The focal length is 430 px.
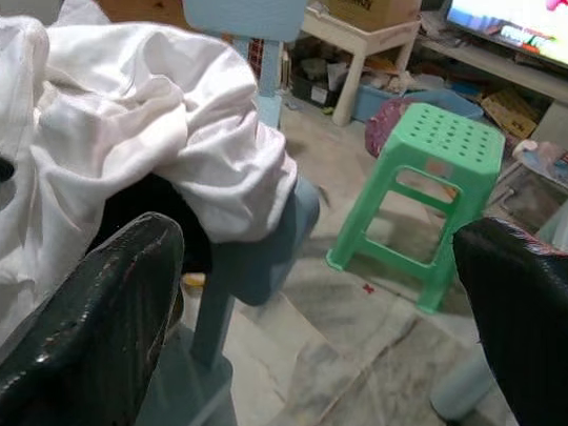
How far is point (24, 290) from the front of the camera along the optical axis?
268 millimetres

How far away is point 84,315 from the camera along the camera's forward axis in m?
0.06

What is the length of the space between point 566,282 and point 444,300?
47.03 inches

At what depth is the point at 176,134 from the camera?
35.2 centimetres

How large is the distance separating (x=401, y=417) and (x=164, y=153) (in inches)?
32.60

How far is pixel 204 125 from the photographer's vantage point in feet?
1.24

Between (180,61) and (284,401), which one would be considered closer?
(180,61)

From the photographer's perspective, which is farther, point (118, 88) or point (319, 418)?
point (319, 418)

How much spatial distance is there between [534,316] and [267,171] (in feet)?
1.05

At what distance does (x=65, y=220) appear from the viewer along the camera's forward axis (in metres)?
0.28

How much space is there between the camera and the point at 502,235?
0.280ft

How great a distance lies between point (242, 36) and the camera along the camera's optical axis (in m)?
1.22

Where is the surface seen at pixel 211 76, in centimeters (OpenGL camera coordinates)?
(-6.9, 13.0, -40.4)

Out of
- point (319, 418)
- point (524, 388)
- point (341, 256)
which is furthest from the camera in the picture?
point (341, 256)

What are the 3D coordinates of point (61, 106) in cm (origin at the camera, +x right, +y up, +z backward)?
(-15.9, 7.6, -30.3)

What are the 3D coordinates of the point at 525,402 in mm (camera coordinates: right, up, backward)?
(43, -34, -77)

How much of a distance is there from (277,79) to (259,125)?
3.037 ft

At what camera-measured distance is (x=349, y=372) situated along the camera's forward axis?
3.186 feet

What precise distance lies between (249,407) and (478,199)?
26.07 inches

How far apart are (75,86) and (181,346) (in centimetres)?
42.9

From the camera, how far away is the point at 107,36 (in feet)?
1.30

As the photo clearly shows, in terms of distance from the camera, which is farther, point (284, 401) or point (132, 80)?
point (284, 401)

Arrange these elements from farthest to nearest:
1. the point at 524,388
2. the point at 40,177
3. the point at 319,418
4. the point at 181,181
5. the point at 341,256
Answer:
the point at 341,256 > the point at 319,418 > the point at 181,181 > the point at 40,177 > the point at 524,388
